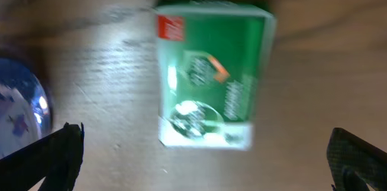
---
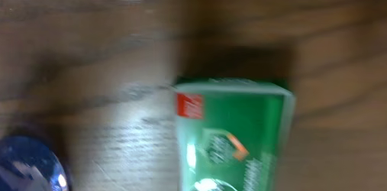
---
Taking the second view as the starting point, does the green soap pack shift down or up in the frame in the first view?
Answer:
up
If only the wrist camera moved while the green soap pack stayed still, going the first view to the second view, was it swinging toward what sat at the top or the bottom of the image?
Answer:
the top
